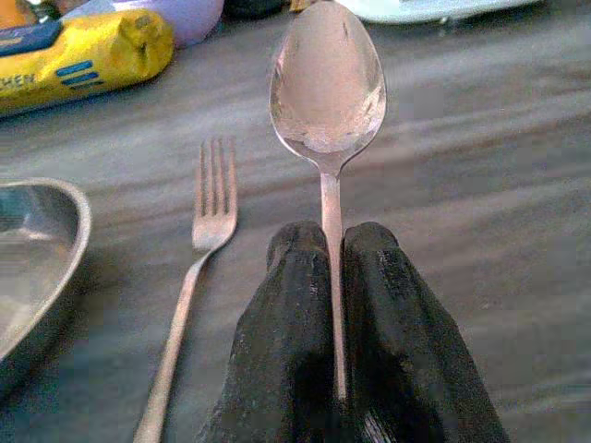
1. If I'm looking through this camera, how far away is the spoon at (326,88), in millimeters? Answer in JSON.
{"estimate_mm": 131}
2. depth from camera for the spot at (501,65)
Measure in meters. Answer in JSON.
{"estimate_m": 0.262}
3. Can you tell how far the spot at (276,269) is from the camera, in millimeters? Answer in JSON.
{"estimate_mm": 75}
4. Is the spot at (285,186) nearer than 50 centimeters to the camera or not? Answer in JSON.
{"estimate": true}
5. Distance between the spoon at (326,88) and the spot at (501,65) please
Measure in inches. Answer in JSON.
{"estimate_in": 7.8}
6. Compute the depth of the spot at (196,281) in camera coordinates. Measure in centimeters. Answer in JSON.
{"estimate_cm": 16.0}
